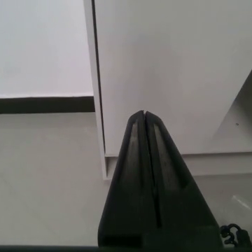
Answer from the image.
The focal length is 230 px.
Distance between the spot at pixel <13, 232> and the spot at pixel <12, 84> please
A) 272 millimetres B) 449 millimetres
B) 449 millimetres
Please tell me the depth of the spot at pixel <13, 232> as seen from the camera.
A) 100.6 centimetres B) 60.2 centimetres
B) 60.2 centimetres
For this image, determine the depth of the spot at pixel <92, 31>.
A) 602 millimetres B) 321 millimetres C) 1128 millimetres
B) 321 millimetres
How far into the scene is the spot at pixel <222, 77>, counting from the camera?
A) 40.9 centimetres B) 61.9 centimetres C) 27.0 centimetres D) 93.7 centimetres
A) 40.9 centimetres
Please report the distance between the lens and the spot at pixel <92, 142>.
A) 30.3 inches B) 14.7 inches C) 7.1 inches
A) 30.3 inches
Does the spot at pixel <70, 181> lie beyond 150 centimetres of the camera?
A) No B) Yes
A) No
